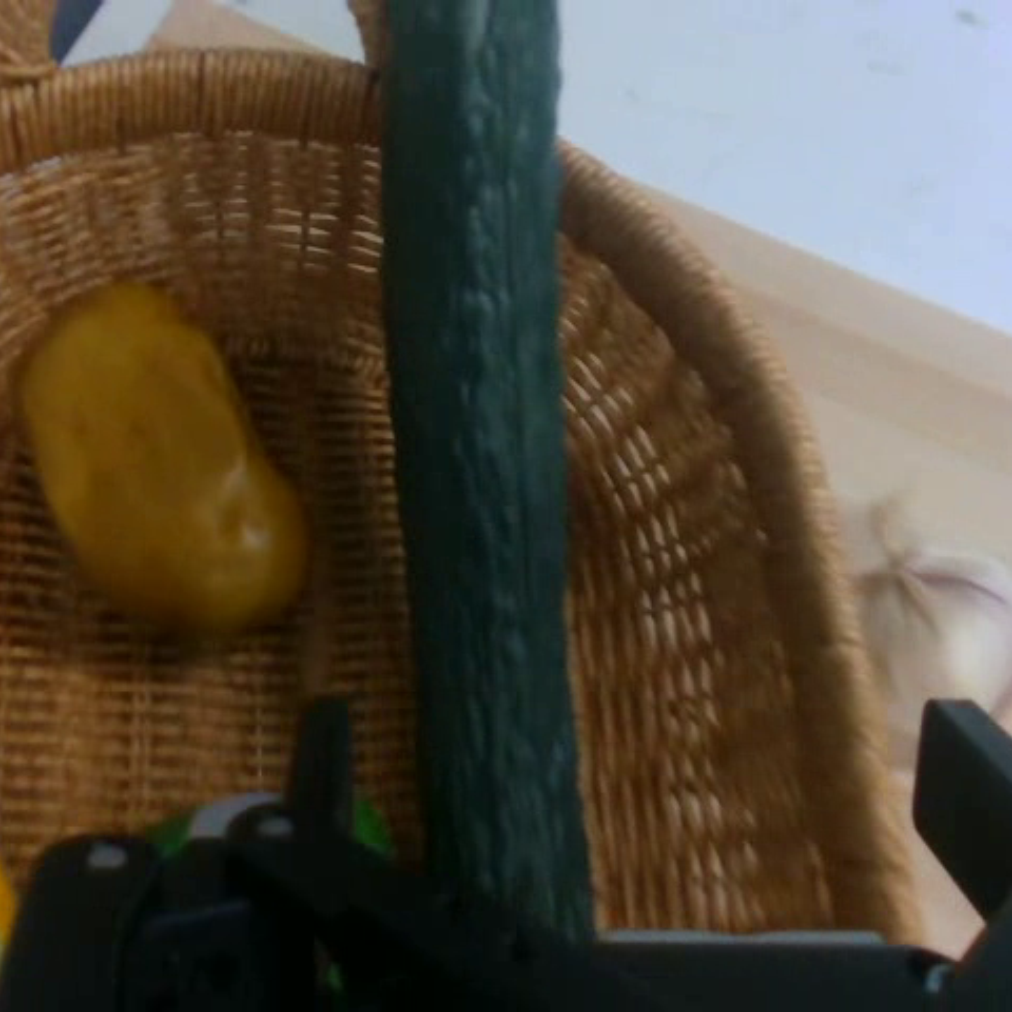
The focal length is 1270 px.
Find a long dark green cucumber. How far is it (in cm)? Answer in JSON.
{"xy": [477, 422], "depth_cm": 25.7}
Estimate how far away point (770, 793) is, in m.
0.274
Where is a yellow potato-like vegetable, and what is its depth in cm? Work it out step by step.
Pixel: (163, 483)
Edges: (66, 310), (239, 629)
Size in the image = sqrt((239 - 66)**2 + (629 - 310)**2) = 363 px
Real size ~ 8.6 cm
Depth = focal length * real size / size in the image = 1270 * 8.6 / 363 = 30.1 cm
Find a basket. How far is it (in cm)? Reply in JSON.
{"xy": [734, 528], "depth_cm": 29.1}
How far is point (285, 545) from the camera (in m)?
0.290
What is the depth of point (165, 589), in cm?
28.1
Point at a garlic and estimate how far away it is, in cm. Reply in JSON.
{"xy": [954, 612], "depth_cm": 30.4}
